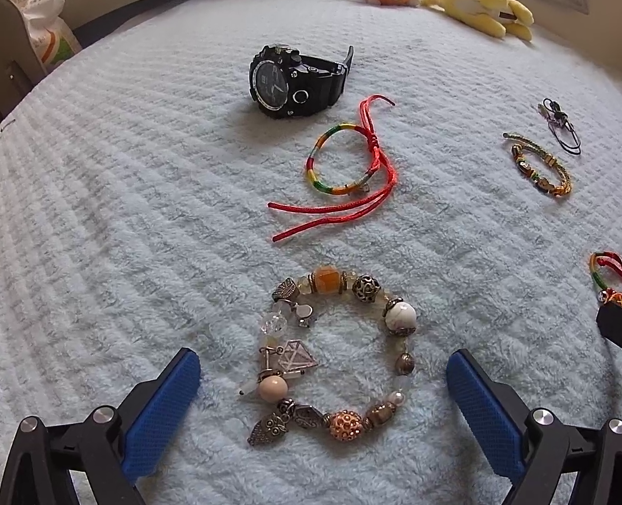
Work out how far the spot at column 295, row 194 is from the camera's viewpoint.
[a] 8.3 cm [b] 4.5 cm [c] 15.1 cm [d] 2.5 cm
c
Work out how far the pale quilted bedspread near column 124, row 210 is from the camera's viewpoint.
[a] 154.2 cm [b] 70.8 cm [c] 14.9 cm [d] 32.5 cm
c
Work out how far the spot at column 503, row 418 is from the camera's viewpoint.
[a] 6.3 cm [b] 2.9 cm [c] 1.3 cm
a
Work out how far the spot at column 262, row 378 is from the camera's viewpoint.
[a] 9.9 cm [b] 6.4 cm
a
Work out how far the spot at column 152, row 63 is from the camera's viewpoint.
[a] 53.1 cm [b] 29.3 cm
b
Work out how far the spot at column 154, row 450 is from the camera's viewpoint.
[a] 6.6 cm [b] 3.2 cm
a
